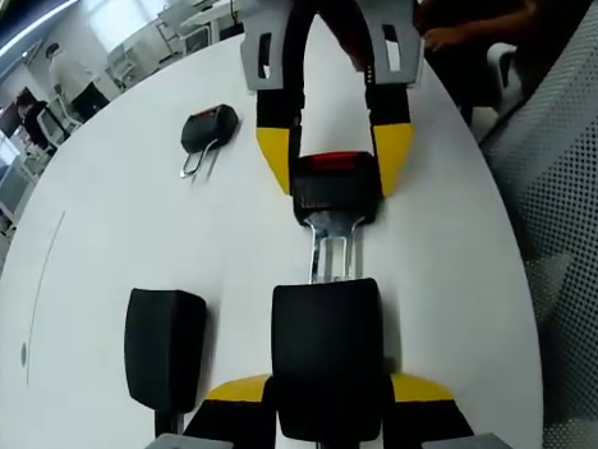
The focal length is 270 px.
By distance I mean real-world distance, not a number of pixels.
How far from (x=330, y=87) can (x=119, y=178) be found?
0.270 meters

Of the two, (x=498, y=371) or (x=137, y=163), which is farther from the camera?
(x=137, y=163)

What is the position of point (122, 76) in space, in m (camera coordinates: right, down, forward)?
(-2.358, -1.966, 2.592)

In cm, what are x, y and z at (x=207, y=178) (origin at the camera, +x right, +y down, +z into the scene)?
(-7.9, -4.0, 22.2)

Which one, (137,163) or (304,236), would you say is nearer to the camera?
(304,236)

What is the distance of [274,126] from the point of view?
154mm

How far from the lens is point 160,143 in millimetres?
288

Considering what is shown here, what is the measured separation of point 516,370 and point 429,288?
0.228 ft

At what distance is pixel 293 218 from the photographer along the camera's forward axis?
0.574 ft

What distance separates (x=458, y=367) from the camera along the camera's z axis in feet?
0.337

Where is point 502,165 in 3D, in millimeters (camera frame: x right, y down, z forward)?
(148, -47, 155)

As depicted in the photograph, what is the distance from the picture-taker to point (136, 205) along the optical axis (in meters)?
0.239

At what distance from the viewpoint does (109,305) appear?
0.610 ft

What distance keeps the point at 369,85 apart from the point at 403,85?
0.018 m

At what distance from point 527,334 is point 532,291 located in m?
0.043

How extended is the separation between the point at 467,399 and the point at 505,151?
0.551 feet

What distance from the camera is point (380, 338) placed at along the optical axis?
10.2 centimetres

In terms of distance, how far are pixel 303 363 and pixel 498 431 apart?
0.110 m

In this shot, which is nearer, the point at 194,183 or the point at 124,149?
the point at 194,183

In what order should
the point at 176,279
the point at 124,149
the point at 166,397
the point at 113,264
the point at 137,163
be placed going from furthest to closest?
the point at 124,149 > the point at 137,163 > the point at 113,264 > the point at 176,279 > the point at 166,397

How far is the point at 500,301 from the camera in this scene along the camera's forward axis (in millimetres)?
111

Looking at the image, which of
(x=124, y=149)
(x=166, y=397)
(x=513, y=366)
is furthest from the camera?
(x=124, y=149)

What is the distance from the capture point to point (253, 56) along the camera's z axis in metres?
0.140
